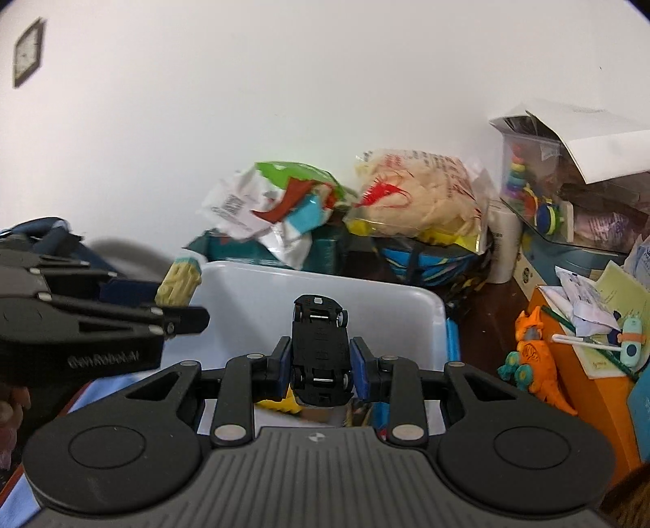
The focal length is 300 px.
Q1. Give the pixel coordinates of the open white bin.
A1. (x=423, y=321)

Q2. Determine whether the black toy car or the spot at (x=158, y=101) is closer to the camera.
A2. That would be the black toy car.

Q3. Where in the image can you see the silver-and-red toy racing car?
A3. I can't tell, because I don't see any silver-and-red toy racing car.

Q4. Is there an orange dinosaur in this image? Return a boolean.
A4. True

